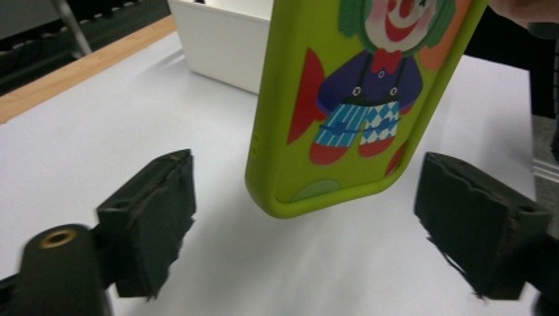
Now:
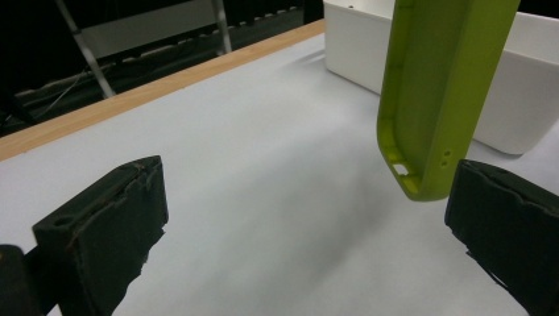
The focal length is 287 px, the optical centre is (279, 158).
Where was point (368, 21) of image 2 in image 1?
[219, 17]
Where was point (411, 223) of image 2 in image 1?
[303, 227]
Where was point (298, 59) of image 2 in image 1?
[158, 63]
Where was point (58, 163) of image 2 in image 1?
out of view
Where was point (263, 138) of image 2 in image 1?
[128, 170]
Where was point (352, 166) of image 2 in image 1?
[236, 179]
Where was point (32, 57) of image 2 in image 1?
out of view
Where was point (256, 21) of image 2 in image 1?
[115, 12]
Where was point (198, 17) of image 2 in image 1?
[31, 13]
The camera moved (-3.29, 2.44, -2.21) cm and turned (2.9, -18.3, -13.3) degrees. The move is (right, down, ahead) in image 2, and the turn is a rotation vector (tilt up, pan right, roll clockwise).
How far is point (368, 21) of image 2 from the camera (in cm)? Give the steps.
Same point in image 1: (219, 17)
Lens distortion: small
Without the rotation = (219, 17) rotated by (-2.9, 18.3, 13.3) degrees = (343, 35)
Shift in x = 343 − 368 = -25 px
Pixels from centre = 343 − 279 = 64 px
Depth = (focal length × move right − pixels from centre × move ahead) ÷ shift = (287 × (-3.29) − 64 × (-2.21)) ÷ (-25) = (-944.23 − (-141.44)) ÷ (-25) = -802.79 ÷ (-25) = 32.1 cm
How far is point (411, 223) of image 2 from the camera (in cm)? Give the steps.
Same point in image 1: (303, 227)
Lens distortion: small
Without the rotation = (303, 227) rotated by (-2.9, 18.3, 13.3) degrees = (381, 264)
Shift in y = 264 − 223 = 41 px
Pixels from centre = 264 − 158 = 106 px
Depth = (focal length × move down − pixels from centre × move ahead) ÷ shift = (287 × 2.44 − 106 × (-2.21)) ÷ 41 = (700.28 − (-234.26)) ÷ 41 = 934.54 ÷ 41 = 22.8 cm
